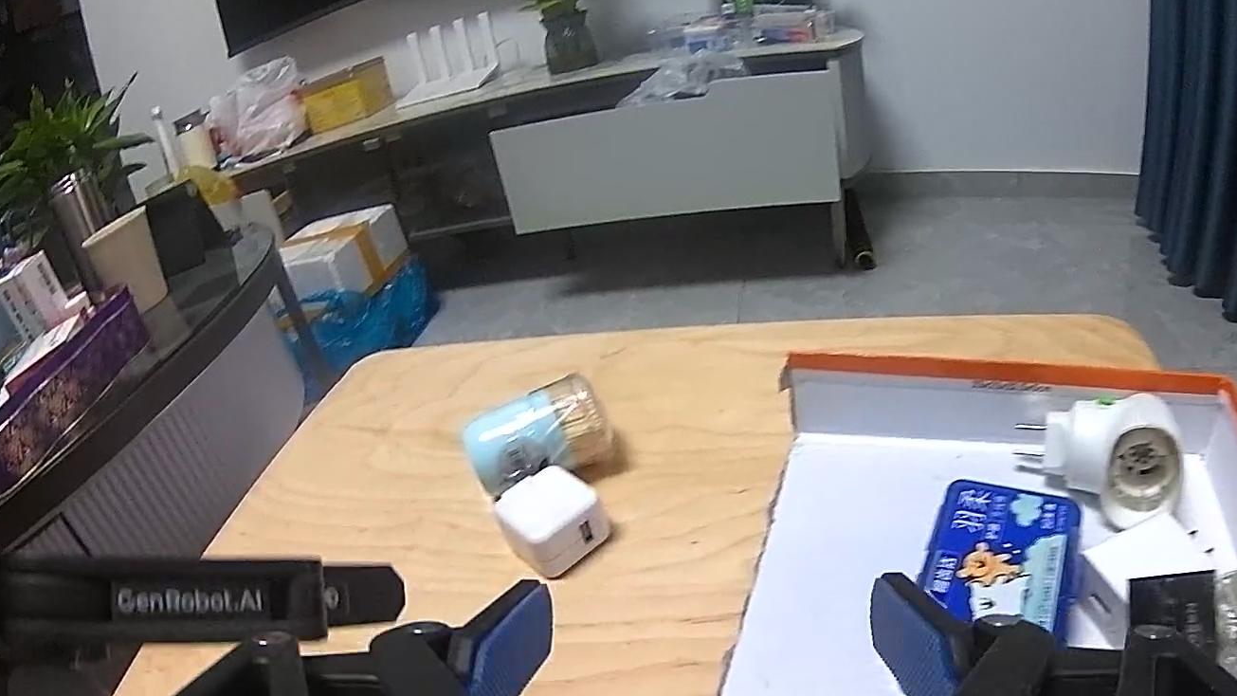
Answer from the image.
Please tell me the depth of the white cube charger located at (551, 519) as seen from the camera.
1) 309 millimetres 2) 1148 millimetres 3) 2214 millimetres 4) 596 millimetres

1

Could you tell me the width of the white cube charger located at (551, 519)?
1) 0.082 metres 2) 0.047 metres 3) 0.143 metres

2

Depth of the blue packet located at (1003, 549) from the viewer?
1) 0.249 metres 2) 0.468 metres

1

